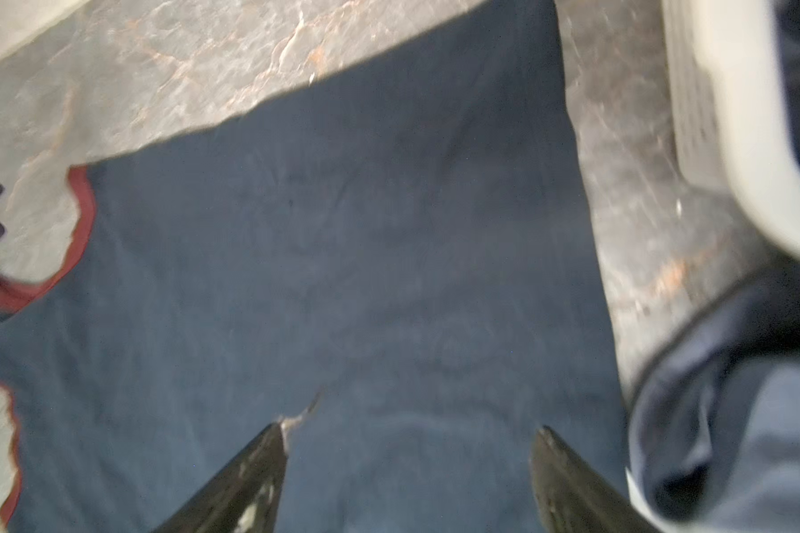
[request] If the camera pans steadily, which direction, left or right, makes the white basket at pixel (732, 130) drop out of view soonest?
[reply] left
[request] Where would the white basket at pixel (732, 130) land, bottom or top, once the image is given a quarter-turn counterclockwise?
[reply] top
